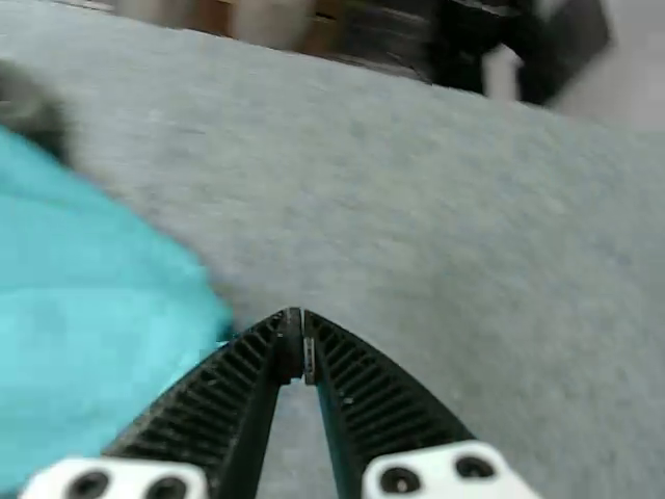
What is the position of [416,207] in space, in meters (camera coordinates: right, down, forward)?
(0.078, -0.030, 0.387)

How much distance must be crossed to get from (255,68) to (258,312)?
224 millimetres

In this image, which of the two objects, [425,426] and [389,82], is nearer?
[425,426]

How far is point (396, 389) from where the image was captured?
0.094 metres

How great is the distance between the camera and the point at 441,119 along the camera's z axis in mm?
424

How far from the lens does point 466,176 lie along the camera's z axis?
0.404 meters

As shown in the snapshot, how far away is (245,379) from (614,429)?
0.342 meters

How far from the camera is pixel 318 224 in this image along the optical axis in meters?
0.371

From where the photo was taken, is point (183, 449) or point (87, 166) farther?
point (87, 166)

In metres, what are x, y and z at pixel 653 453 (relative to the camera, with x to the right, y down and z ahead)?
(0.236, 0.149, 0.333)

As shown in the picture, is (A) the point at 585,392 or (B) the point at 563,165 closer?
(A) the point at 585,392

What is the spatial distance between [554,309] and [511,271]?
0.042 m

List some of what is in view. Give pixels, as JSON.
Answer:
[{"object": "teal shirt", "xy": [83, 343]}]

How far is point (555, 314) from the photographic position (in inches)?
14.41

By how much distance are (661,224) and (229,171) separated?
37.4cm

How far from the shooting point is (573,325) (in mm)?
364

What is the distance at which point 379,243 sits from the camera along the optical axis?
1.215ft

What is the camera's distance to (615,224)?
0.405 meters
